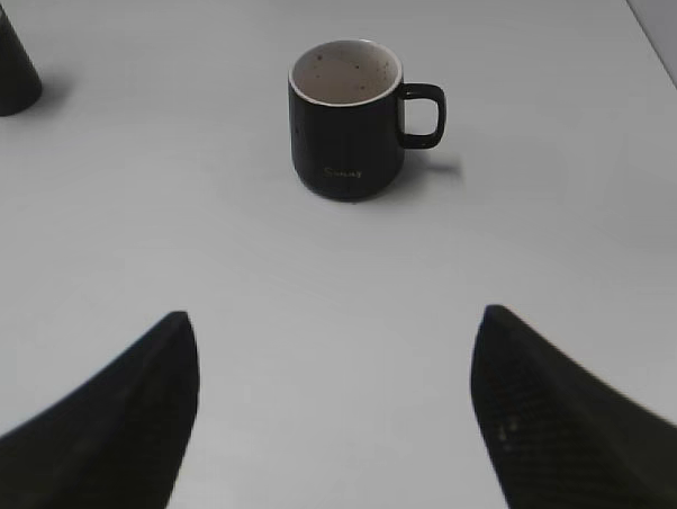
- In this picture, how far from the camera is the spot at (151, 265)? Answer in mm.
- Looking through the camera, the spot at (151, 265) is about 394 mm away.
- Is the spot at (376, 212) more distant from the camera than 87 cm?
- No.
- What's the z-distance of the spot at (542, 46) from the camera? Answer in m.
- In camera coordinates, the spot at (542, 46) has a depth of 0.530 m.
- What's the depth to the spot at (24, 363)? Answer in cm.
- From where the picture was taken, the spot at (24, 363) is about 35.4 cm away.
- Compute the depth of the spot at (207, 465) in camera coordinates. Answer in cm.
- The spot at (207, 465) appears at a camera distance of 31.4 cm.
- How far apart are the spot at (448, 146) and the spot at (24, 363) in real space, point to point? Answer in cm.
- The spot at (24, 363) lies at a distance from the spot at (448, 146) of about 34.4 cm.
